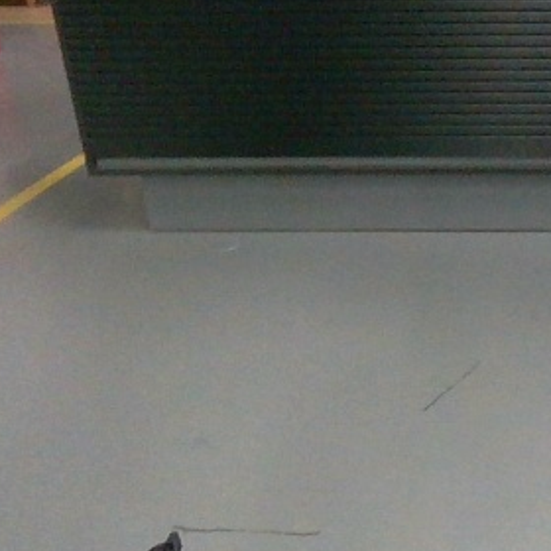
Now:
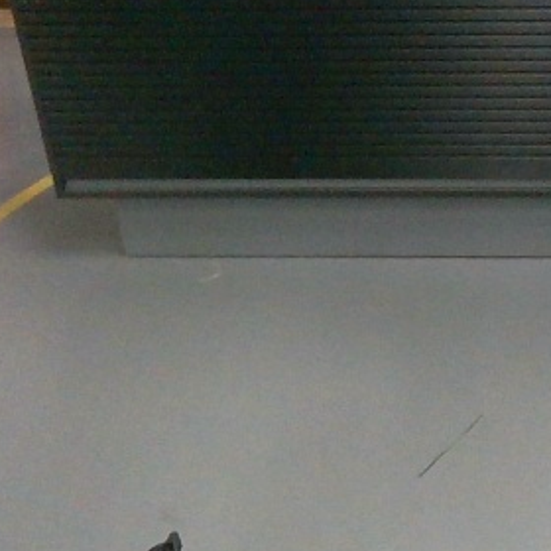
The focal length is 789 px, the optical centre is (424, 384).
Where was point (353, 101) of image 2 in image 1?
[363, 84]
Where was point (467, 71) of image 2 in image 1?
[468, 57]
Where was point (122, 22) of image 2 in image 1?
[154, 11]
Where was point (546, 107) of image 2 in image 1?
[540, 90]
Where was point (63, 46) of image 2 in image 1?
[99, 33]
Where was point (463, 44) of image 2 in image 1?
[464, 32]
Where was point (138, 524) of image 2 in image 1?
[180, 446]
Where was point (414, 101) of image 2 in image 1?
[419, 84]
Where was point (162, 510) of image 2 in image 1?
[200, 436]
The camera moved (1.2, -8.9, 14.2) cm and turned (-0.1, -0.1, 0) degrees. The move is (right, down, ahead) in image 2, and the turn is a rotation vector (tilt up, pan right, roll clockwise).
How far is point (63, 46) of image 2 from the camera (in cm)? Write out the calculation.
Match in image 1: (99, 33)
Lens distortion: small
Corrected for the turn = (99, 33) rotated by (0.1, 0.1, 0) degrees = (100, 32)
Parallax in x = 100 - 63 = 37 px
Pixels from centre = 100 - 424 = -324 px
Depth = (focal length * move right - pixels from centre * move ahead) / parallax = (789 * 1.2 - (-324) * 14.2) / 37 = (946.8 - (-4600.8)) / 37 = 5547.6 / 37 = 149.9 cm
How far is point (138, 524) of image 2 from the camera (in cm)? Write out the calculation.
Match in image 1: (180, 446)
Lens distortion: small
Corrected for the turn = (180, 446) rotated by (0.1, 0.1, 0) degrees = (182, 445)
Parallax in y = 445 - 524 = -79 px
Pixels from centre = 445 - 384 = 61 px
Depth = (focal length * move down - pixels from centre * move ahead) / parallax = (789 * (-8.9) - 61 * 14.2) / (-79) = (-7022.1 - 866.2) / (-79) = -7888.3 / (-79) = 99.9 cm
